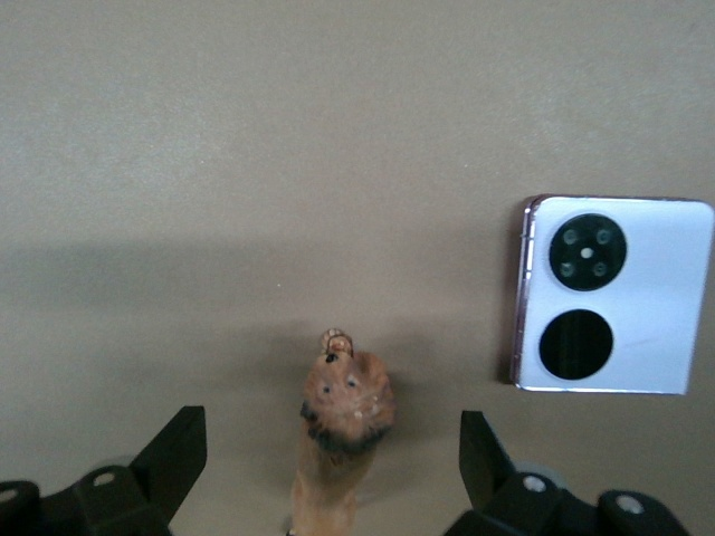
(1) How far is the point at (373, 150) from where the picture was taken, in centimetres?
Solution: 18.3 centimeters
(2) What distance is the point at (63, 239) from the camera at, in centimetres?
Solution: 19.4 centimeters
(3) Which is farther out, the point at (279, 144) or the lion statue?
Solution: the point at (279, 144)
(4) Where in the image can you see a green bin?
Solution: no green bin in this image
